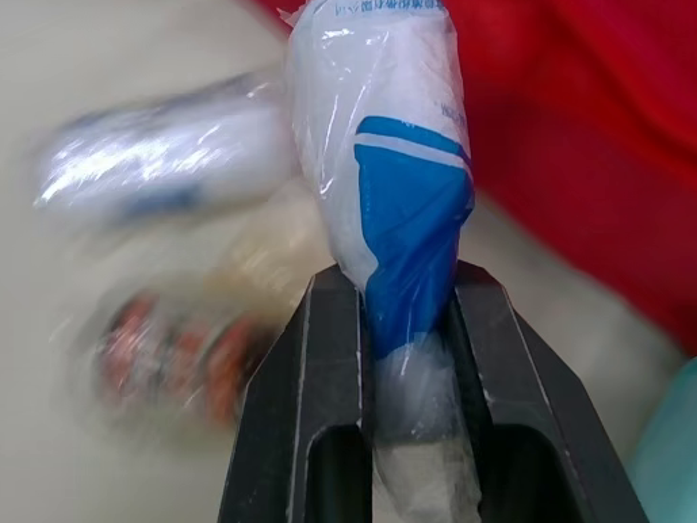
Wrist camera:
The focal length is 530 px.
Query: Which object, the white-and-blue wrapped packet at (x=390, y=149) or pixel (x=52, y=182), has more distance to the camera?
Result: Pixel (x=52, y=182)
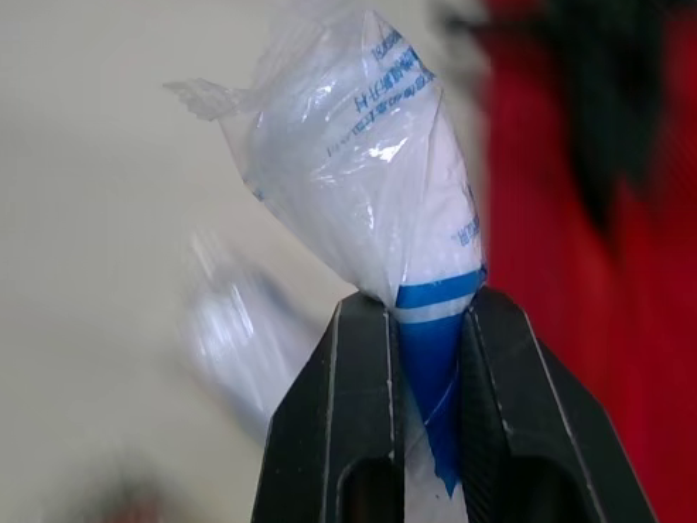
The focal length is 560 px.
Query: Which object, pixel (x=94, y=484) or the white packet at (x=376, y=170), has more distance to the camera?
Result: Pixel (x=94, y=484)
